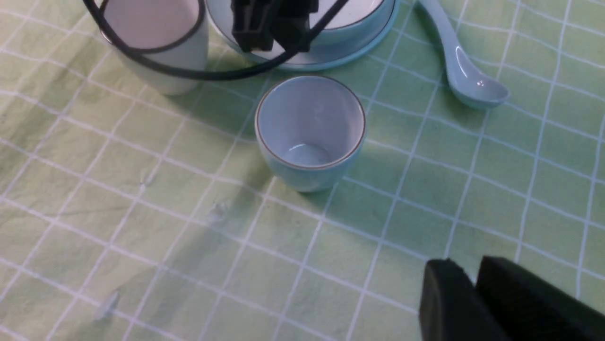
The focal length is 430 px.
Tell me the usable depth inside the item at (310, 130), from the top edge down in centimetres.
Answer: 7.5 cm
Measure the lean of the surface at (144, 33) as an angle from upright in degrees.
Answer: 21 deg
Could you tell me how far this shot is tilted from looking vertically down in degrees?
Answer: 24 deg
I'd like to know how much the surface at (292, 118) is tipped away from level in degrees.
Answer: 83 deg
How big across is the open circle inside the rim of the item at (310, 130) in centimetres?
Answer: 6.7 cm
